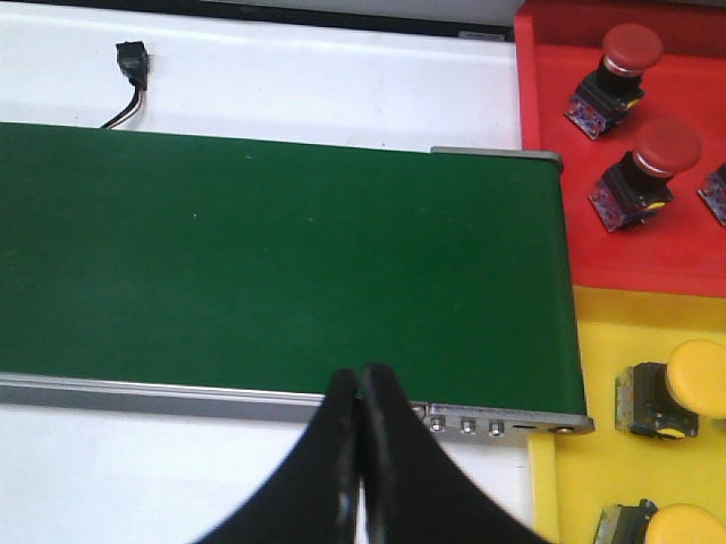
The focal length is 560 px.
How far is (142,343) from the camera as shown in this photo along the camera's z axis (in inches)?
10.89

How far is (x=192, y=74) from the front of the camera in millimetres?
446

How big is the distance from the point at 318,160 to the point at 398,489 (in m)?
0.27

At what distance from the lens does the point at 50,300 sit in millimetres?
285

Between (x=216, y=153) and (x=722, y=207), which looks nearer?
(x=216, y=153)

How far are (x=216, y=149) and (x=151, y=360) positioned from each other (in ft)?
0.42

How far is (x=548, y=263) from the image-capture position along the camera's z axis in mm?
301

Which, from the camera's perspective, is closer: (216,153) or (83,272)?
(83,272)

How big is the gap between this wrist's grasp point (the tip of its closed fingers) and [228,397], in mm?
171

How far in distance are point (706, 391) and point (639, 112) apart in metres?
0.25

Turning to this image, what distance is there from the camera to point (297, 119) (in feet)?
1.40

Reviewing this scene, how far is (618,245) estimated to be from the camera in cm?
38.2

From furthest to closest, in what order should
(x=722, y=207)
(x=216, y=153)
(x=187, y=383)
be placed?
1. (x=722, y=207)
2. (x=216, y=153)
3. (x=187, y=383)

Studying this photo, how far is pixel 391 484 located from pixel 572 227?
13.79 inches

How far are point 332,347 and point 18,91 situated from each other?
0.34 meters

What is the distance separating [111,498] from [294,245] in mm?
171

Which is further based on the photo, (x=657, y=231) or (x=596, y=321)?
(x=657, y=231)

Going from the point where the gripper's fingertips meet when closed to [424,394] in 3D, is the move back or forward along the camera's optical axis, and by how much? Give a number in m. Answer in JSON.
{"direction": "forward", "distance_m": 0.152}

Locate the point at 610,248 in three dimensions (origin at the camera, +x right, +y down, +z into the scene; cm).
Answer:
(17.1, -0.7, 38.1)

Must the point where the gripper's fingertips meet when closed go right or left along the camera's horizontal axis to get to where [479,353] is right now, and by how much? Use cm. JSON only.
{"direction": "right", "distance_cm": 5.7}

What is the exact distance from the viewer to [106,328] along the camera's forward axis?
0.28m

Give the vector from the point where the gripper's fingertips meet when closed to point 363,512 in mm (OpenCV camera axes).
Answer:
(-1, 87, 148)

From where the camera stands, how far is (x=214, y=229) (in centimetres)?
30.6

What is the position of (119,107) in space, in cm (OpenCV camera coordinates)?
(-18.2, -11.6, 42.9)

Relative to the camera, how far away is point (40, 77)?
441 mm

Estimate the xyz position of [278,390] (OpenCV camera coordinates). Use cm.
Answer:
(-3.9, 6.3, 26.9)

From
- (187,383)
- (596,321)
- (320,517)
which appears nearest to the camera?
(320,517)
